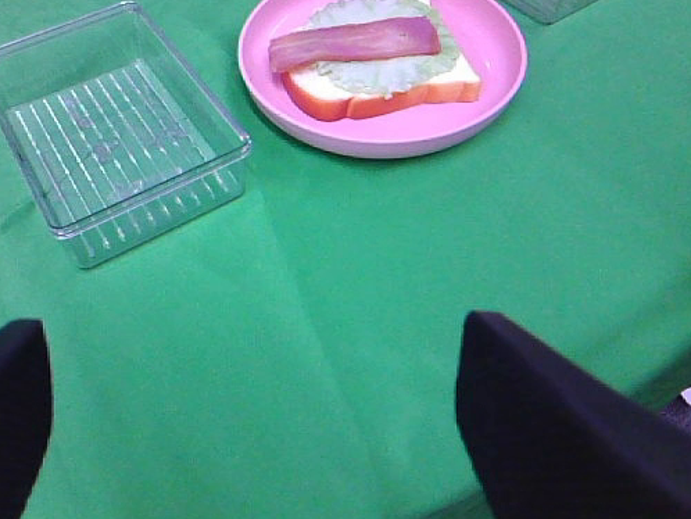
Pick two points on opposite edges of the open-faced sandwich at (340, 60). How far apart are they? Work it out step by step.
Real span ≈ 13.7 cm
Edge pixels: (274, 71), (455, 43)
Span in the image = √((455 − 274)² + (71 − 43)²) = 183 px
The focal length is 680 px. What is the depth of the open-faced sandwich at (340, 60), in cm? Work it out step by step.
Distance = focal length × real span / span in the image = 680 × 13.7 / 183 = 50.9 cm
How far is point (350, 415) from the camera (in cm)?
36.1
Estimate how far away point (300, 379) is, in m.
0.375
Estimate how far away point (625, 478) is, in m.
0.072
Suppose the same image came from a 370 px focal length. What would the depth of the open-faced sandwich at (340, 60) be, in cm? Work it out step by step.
Distance = focal length × real span / span in the image = 370 × 13.7 / 183 = 27.7 cm
